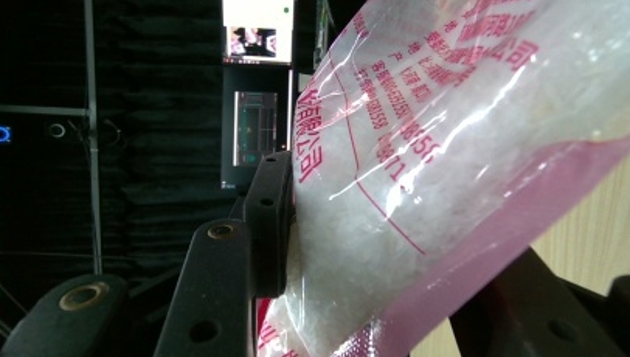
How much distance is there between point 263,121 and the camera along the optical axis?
1585 mm

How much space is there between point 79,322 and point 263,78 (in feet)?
5.16

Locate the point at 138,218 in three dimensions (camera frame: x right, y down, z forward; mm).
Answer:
(-1035, 233, 1982)

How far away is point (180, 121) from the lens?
187.2 cm

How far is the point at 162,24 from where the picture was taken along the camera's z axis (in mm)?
1740

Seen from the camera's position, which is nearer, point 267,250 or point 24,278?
point 267,250

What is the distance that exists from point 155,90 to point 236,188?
2.362ft

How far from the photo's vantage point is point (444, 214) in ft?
0.23

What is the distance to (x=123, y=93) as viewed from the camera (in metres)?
1.81

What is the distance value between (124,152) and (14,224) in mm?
767

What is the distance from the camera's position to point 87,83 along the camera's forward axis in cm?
176.6

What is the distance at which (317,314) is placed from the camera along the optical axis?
84 mm

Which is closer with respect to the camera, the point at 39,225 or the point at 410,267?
the point at 410,267

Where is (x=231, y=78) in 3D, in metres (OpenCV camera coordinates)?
(-0.380, -0.459, 1.548)

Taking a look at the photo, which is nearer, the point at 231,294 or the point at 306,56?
the point at 231,294

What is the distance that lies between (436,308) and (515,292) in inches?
0.57

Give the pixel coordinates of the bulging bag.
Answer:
[424,149]

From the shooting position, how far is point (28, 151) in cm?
182.8
